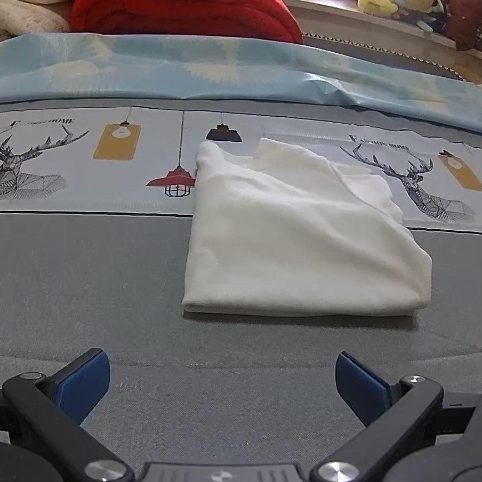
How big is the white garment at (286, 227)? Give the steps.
Actual span ≈ 22.2 cm
Edges: (192, 223), (410, 233)
Apparent span = sqrt((410 - 192)^2 + (233 - 223)^2) = 218 px
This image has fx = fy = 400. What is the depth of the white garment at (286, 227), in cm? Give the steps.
Depth = focal length * actual span / apparent span = 400 * 22.2 / 218 = 40.7 cm
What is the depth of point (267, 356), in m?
0.331
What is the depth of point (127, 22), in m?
0.806
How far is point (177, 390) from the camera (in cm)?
30.0
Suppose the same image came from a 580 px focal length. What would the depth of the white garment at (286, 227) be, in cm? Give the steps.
Depth = focal length * actual span / apparent span = 580 * 22.2 / 218 = 59.1 cm
